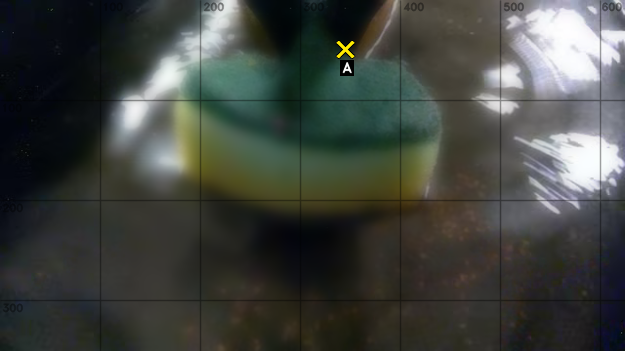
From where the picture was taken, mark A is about 71 millimeters away.
